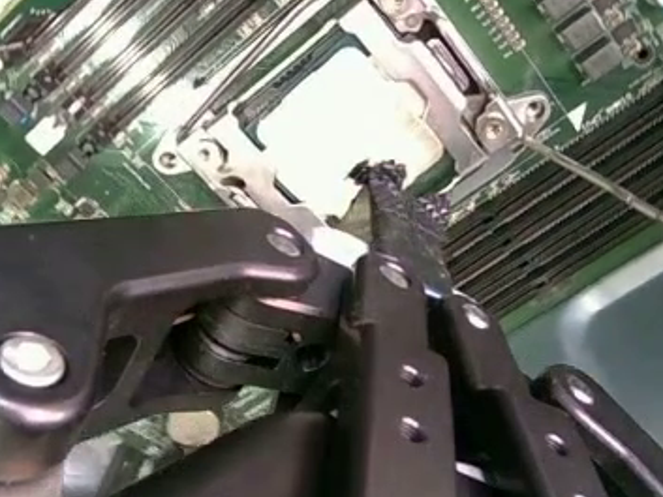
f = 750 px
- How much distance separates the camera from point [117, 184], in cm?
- 23.1 centimeters
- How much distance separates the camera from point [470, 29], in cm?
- 20.6 centimeters
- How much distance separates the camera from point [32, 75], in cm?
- 20.7 centimeters
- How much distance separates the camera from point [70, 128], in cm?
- 21.0 centimeters
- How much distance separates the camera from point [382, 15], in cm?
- 20.1 centimeters
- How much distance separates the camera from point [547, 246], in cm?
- 23.6 centimeters
